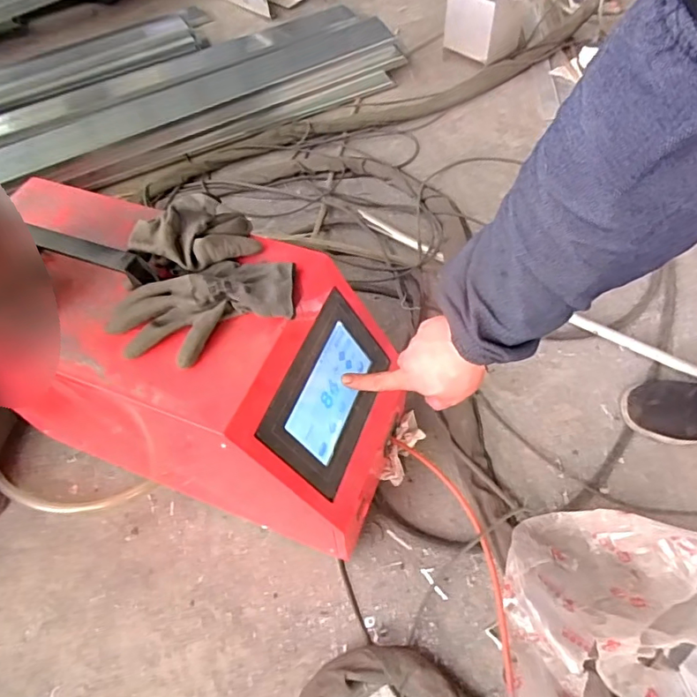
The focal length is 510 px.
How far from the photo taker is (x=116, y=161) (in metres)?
1.229

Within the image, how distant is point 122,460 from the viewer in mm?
855

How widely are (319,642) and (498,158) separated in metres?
1.084

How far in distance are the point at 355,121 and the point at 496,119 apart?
0.359 m

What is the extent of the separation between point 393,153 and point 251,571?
0.974 metres

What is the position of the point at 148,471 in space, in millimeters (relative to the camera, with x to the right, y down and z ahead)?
(-332, 204, 847)

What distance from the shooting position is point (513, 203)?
1.242 ft

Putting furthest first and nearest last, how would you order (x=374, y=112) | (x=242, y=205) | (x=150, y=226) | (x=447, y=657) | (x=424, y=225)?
(x=374, y=112) > (x=242, y=205) > (x=424, y=225) > (x=447, y=657) > (x=150, y=226)

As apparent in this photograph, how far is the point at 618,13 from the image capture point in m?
1.481

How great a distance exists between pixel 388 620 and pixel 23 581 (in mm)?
549

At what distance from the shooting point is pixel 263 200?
1.192 m

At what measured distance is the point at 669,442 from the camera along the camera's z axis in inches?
31.80

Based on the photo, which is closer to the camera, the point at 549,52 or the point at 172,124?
the point at 172,124

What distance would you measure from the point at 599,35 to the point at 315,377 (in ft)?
4.726

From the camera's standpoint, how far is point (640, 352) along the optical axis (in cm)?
89.0

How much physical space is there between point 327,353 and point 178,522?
40.5 cm

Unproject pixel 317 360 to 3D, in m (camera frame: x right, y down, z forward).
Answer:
(-0.036, 0.014, 0.593)

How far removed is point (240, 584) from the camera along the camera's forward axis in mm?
745

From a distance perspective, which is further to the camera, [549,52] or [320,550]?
[549,52]

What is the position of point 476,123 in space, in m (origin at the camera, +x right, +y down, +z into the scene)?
(0.326, -0.571, 1.298)

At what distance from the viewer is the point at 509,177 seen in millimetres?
1196

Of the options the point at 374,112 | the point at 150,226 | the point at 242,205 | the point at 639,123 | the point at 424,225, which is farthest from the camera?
the point at 374,112

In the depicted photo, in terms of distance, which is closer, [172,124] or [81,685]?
[81,685]
